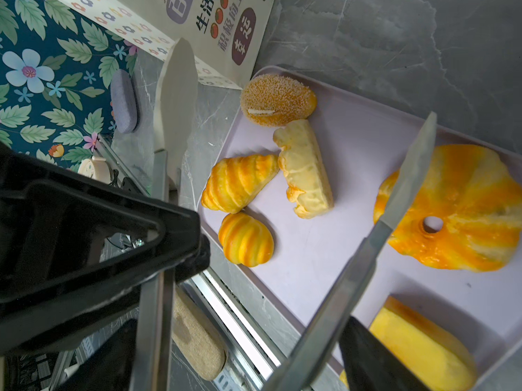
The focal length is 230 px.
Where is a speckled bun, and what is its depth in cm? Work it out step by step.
Pixel: (277, 101)
Edge pixels: (241, 97), (316, 105)
Size in the image = sqrt((316 - 241)**2 + (105 - 97)**2) = 75 px
True size ~ 10.0 cm
Distance from the camera = focal length * true size / size in the image = 230 * 10.0 / 75 = 30.7 cm
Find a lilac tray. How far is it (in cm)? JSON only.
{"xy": [493, 308], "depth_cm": 20.8}
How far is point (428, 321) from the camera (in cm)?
22.2
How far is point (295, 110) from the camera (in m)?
0.294
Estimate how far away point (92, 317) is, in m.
0.097
